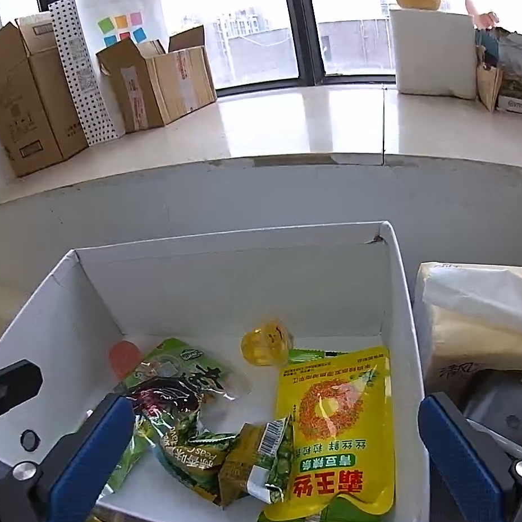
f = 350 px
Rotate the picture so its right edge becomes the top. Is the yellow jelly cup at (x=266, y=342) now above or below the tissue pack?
below
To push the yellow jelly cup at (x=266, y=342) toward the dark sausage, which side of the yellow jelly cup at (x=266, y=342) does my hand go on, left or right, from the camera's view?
right
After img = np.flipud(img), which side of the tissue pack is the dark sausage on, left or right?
left
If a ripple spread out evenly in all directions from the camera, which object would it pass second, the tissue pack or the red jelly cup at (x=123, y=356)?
the red jelly cup
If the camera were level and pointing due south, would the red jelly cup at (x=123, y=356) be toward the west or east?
east
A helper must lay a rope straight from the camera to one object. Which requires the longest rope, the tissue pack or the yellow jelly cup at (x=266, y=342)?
the yellow jelly cup
